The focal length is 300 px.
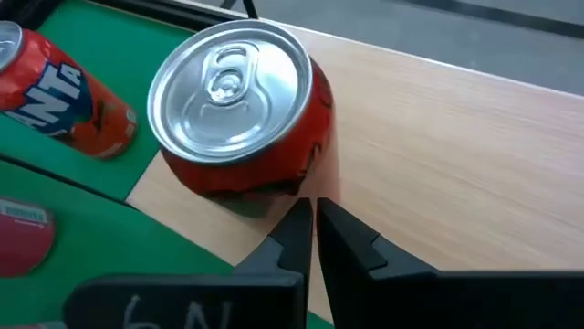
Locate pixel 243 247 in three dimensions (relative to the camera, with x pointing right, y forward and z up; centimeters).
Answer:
(-3.1, 19.8, -5.6)

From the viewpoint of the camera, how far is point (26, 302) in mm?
260

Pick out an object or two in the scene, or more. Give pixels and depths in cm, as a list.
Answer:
- Fanta can (63,91): 22.4 cm

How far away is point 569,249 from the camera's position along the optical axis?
0.538 ft

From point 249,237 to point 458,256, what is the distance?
12.9cm

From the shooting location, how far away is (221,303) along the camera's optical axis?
36mm

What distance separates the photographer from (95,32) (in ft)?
1.256

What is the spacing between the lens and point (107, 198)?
285 millimetres

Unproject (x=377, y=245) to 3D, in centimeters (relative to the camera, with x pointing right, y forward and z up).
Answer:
(2.0, 6.9, -1.9)

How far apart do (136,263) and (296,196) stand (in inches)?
8.34

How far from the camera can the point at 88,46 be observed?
375mm

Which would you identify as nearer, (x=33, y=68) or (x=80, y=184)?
(x=33, y=68)

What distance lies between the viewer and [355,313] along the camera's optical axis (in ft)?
0.203

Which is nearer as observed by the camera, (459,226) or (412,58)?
(459,226)

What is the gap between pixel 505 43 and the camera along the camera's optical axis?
1181 millimetres

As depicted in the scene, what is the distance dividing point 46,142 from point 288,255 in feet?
1.240

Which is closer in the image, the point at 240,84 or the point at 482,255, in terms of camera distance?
the point at 240,84

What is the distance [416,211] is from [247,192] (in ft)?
0.421
